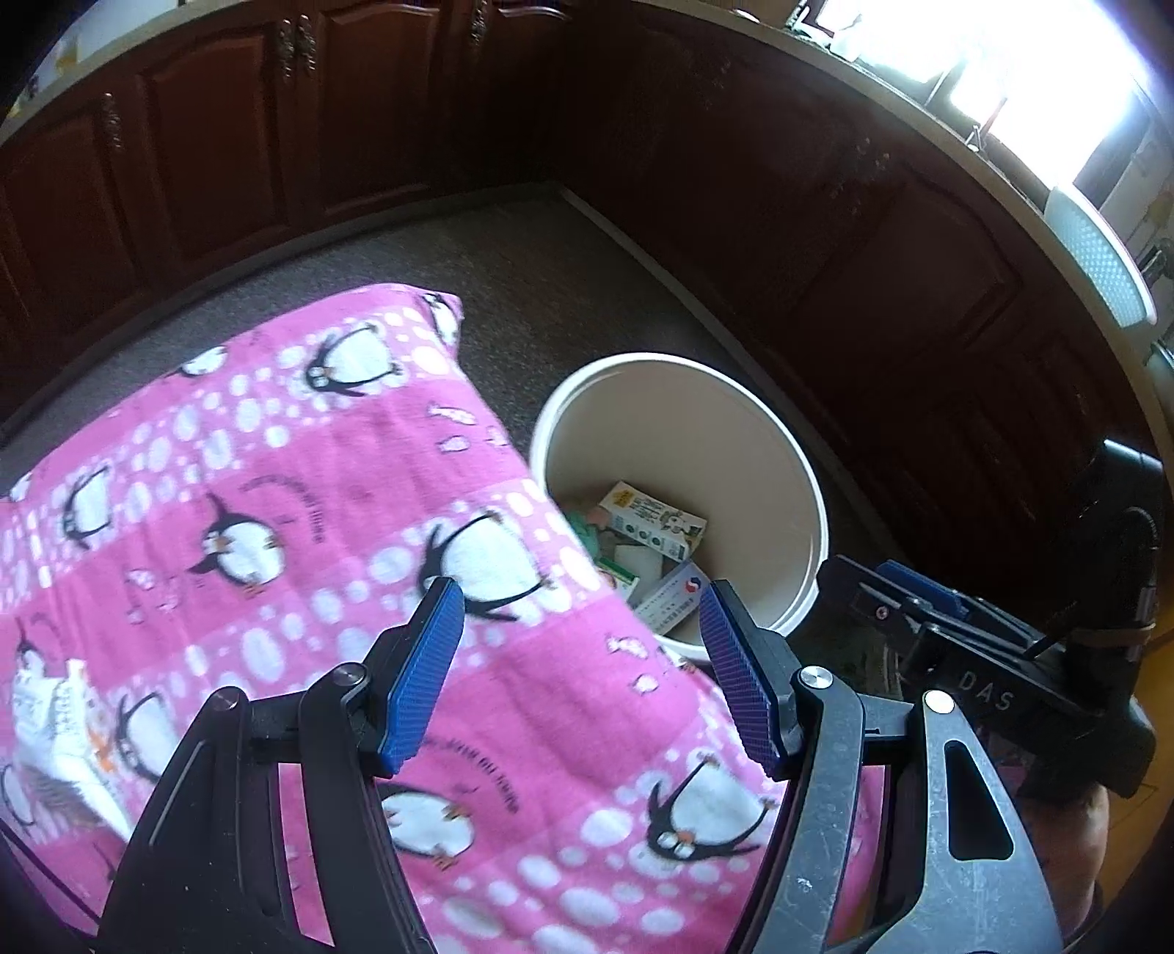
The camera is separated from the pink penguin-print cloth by 6.9 inches.
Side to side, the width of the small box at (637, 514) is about 2.1 inches.
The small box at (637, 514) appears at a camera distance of 20.5 inches.
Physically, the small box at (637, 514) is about 4.8 inches in length.
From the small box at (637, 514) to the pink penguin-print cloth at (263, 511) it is 16.1 inches.
